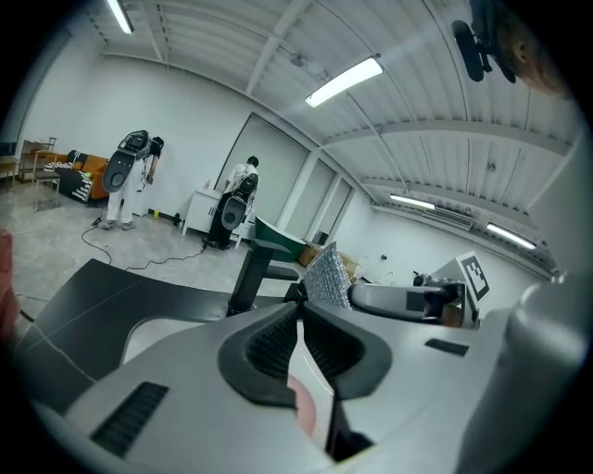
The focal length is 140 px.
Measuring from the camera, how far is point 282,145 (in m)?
2.667

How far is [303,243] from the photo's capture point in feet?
9.543

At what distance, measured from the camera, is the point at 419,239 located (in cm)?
324.8

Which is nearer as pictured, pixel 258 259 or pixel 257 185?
pixel 258 259

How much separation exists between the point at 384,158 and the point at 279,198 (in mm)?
2384

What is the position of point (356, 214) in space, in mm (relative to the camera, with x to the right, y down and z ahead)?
(1869, -669, 4191)

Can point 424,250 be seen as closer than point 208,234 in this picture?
No

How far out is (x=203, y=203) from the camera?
6.084 feet

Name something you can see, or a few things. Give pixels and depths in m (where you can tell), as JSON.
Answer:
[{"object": "plate", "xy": [305, 405]}, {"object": "dark faucet", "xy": [247, 271], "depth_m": 0.272}]

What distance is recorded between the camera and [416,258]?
125.45 inches

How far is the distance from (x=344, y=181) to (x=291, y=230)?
210.4cm

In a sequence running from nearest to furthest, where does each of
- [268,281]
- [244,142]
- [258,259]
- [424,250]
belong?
[258,259] < [268,281] < [244,142] < [424,250]

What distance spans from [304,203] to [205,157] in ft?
7.634

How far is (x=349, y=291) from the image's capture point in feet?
0.445

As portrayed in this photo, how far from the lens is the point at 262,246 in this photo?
269 millimetres

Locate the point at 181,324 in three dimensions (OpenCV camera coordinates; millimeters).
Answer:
(-226, 175, 198)

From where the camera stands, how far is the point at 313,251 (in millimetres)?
2909

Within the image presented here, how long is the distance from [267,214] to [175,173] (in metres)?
1.942
